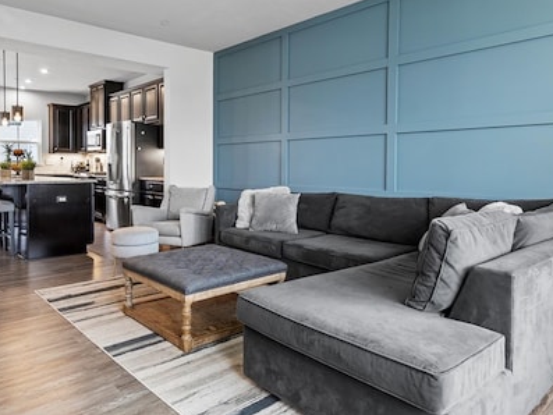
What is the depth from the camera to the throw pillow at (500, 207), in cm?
281.0
